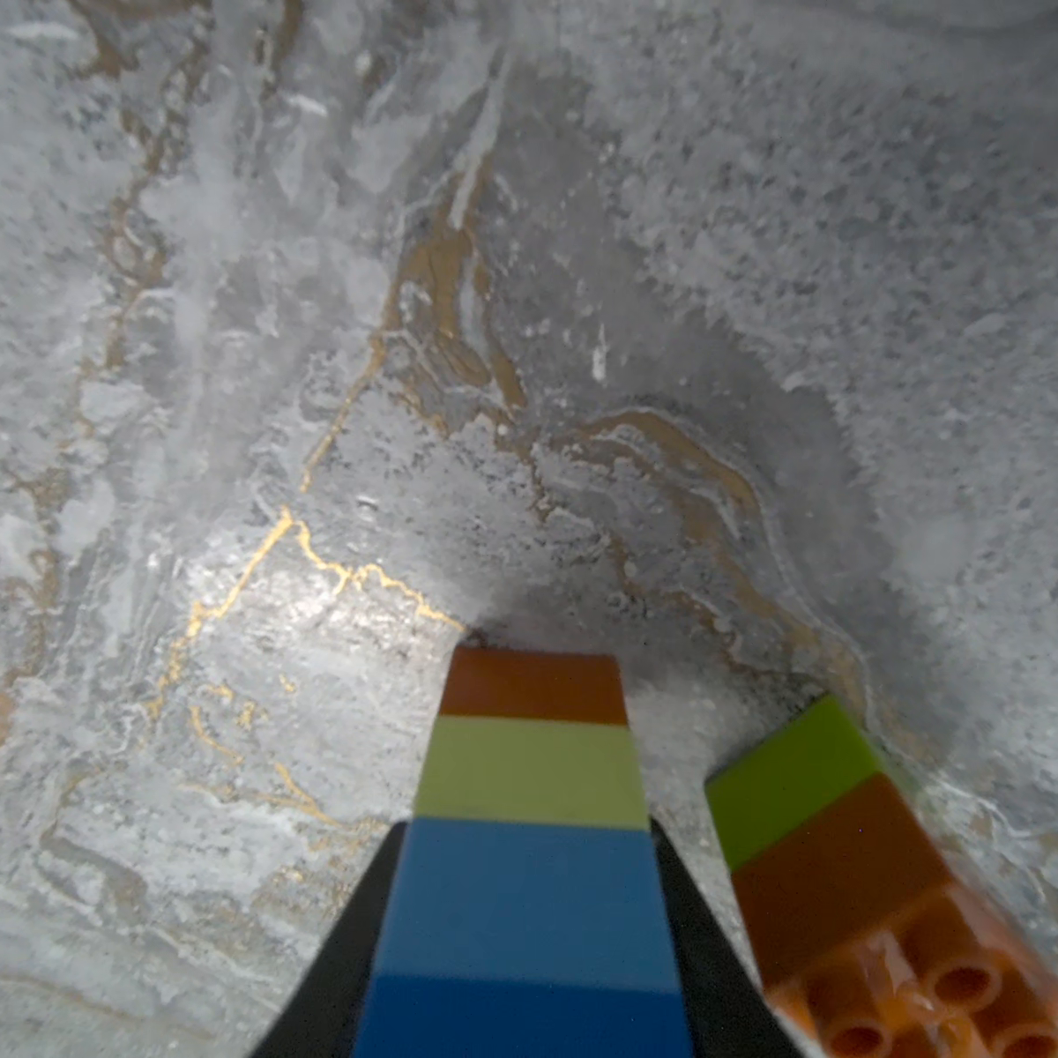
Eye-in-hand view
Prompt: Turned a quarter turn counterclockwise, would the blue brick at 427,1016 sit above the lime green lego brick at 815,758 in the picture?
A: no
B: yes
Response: A: no

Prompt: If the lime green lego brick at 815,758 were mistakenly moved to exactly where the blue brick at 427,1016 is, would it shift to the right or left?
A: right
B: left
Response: B: left

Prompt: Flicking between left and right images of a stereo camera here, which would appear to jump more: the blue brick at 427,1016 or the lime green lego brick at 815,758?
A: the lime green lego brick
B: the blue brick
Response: B: the blue brick

